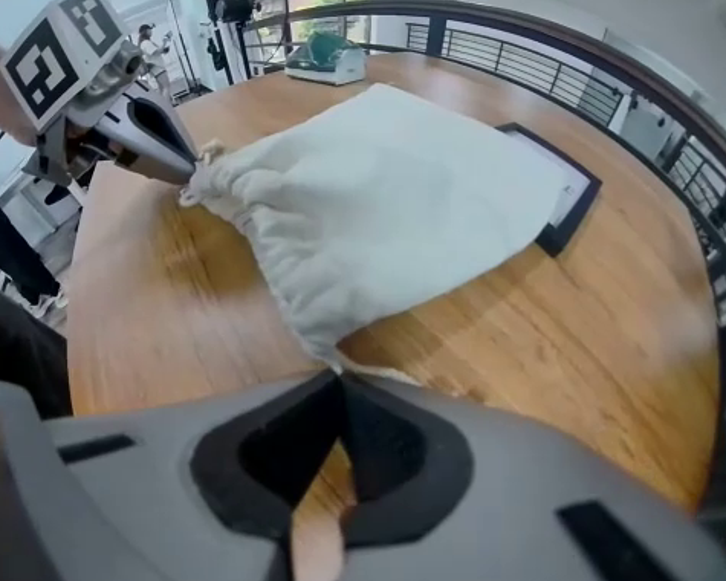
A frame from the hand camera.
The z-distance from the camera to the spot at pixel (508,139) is 19.1 cm.
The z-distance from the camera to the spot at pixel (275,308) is 13.1 cm.
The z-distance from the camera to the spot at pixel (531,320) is 13.5 cm.
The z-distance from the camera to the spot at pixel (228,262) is 14.4 cm.
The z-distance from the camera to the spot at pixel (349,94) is 30.3 cm.
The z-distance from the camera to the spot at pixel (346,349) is 12.4 cm.
